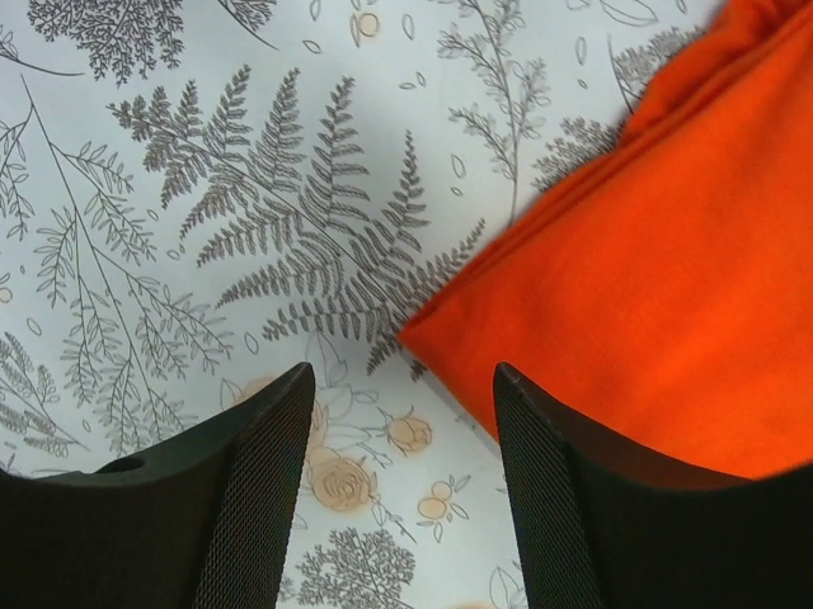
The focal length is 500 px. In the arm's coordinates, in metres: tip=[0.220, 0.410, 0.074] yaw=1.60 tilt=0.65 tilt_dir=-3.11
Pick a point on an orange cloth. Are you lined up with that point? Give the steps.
Orange cloth: at (648, 292)
Going straight down, the gripper lands at: (404, 330)
Offset right in the image ≈ 0.085 m
Offset up in the image ≈ 0.020 m
Image right, in the arm's axes = (cos(yaw), sin(yaw)) = (cos(1.60), sin(1.60)) = (-0.029, 1.000)
Image up, in the arm's axes = (-sin(yaw), cos(yaw)) = (-1.000, -0.029)
Move = offset right * image right + offset up * image up = 0.085 * (-0.029, 1.000) + 0.020 * (-1.000, -0.029) = (-0.022, 0.084) m
New position = tip + move = (0.220, 0.410) + (-0.022, 0.084) = (0.198, 0.494) m
Distance to move = sqrt((-0.022)^2 + 0.084^2) = 0.087 m
Lined up (within 0.02 m)? 0.087 >= 0.02, so no
